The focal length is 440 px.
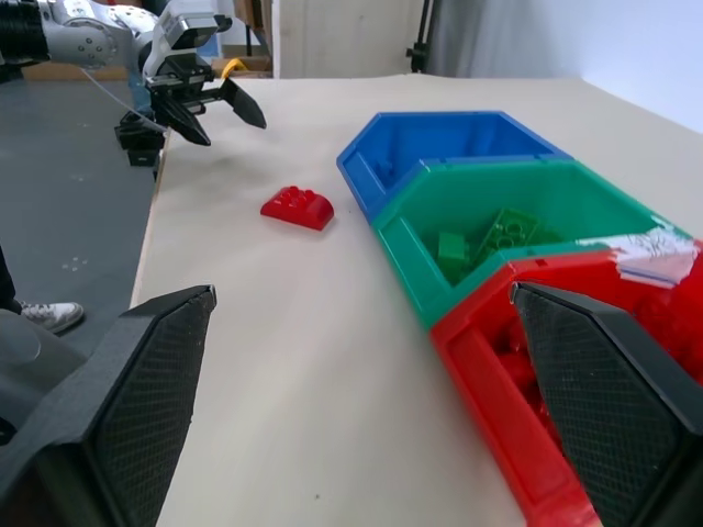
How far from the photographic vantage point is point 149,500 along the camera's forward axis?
2.65 inches

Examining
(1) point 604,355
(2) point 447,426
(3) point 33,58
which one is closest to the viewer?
(1) point 604,355

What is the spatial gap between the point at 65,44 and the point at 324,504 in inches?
18.27

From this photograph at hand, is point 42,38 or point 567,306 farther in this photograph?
point 42,38

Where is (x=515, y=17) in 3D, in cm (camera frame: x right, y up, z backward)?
(44.5, 63.9, -112.6)

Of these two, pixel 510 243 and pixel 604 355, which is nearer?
pixel 604 355

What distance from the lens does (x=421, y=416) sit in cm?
24.3

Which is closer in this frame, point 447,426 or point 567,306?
point 567,306

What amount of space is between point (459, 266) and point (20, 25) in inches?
17.42

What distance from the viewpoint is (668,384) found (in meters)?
0.06

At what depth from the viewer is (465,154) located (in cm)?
46.3

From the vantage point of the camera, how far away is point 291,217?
0.39m

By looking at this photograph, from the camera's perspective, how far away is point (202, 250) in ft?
1.17

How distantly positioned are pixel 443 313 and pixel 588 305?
0.18 meters

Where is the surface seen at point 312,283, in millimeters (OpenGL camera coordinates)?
(-25, -17, -332)

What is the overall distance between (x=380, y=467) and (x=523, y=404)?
0.254ft

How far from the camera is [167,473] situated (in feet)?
0.24

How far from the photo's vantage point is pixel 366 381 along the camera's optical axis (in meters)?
0.26

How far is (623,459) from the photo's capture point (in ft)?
0.21

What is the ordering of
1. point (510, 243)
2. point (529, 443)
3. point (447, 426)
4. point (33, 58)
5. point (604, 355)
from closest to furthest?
point (604, 355) < point (529, 443) < point (447, 426) < point (510, 243) < point (33, 58)

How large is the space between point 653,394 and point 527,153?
1.255 ft

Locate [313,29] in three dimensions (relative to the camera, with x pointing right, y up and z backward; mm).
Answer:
(-88, 631, -1174)

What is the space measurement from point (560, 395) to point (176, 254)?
12.83 inches
